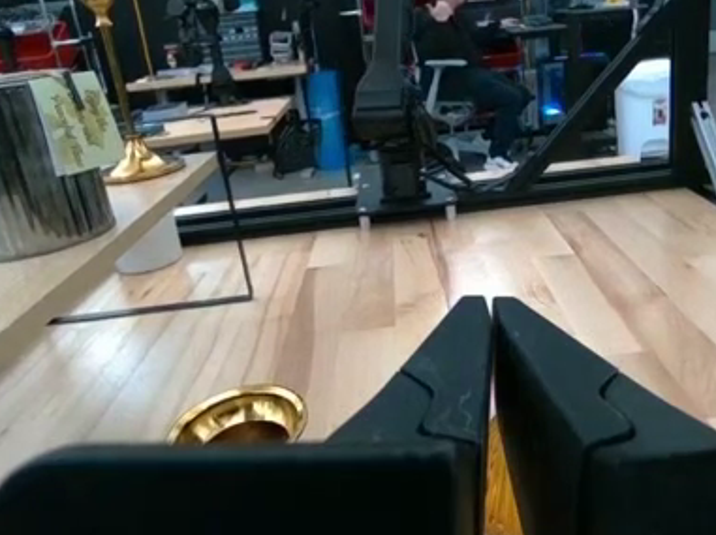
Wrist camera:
<question>Is the silvery cylindrical tin holder at (27, 211) closer to the image's left edge than to its right edge?</question>
<answer>yes</answer>
<question>Which way should I slide the picture under the crop box to centre the silvery cylindrical tin holder at (27, 211), right or left?</question>
<answer>right</answer>
